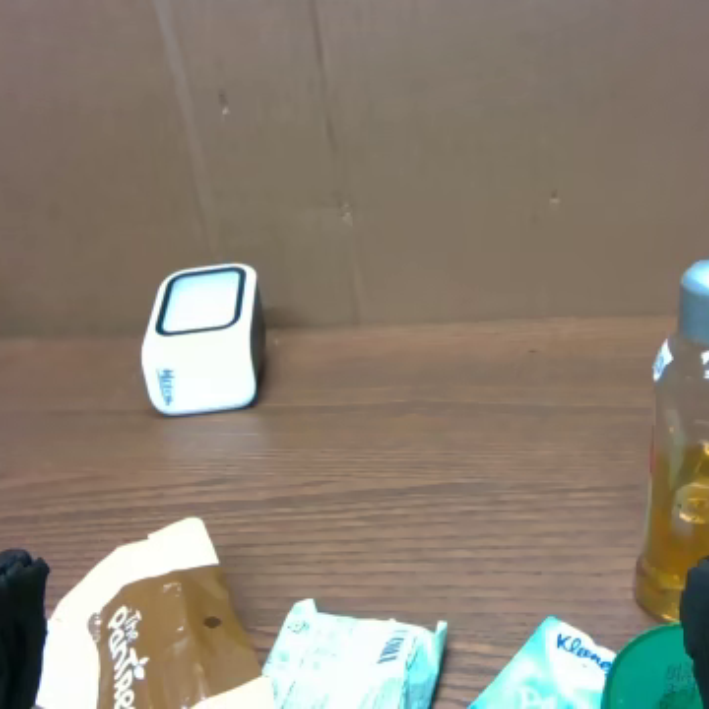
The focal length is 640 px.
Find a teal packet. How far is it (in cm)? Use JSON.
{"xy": [552, 678], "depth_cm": 24.6}
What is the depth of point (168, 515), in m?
0.413
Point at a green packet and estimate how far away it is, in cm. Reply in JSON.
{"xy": [347, 660], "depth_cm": 27.2}
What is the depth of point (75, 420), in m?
0.543
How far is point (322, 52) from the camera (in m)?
0.550
